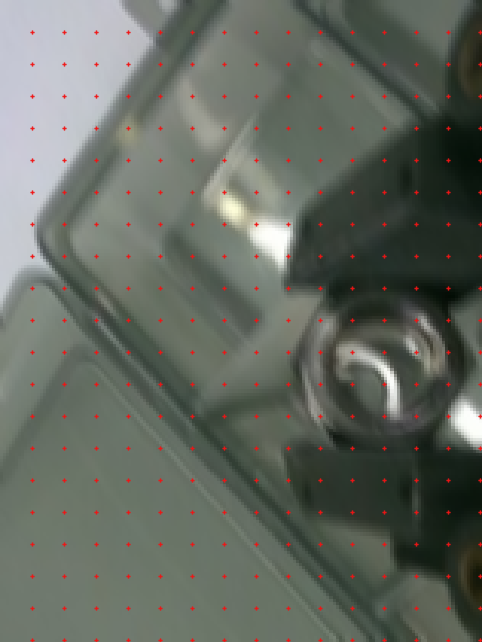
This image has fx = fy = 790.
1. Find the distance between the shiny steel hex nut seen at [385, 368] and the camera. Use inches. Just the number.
3.6
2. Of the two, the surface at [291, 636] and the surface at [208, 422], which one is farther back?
surface at [291, 636]
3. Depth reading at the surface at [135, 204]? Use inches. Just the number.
6.8
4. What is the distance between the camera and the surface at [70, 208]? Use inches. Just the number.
6.3
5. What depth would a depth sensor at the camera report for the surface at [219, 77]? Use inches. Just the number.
6.3
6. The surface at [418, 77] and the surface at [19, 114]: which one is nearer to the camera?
surface at [418, 77]
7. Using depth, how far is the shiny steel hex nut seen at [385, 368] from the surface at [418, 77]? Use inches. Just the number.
3.7
